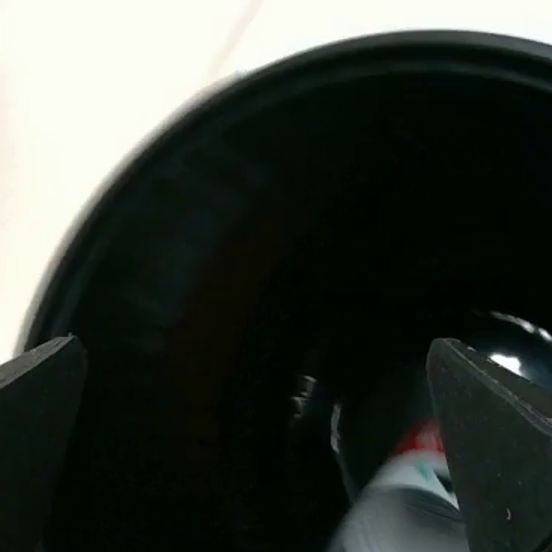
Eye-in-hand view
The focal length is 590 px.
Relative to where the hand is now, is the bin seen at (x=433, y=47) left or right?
Easy: right.
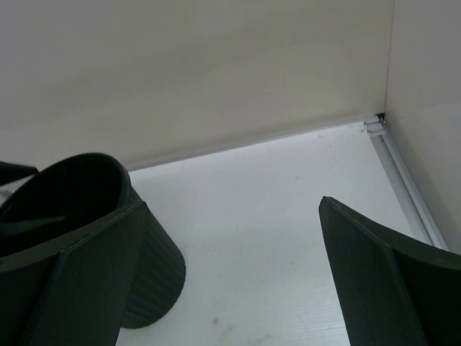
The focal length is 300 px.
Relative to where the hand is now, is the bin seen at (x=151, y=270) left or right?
Easy: left.
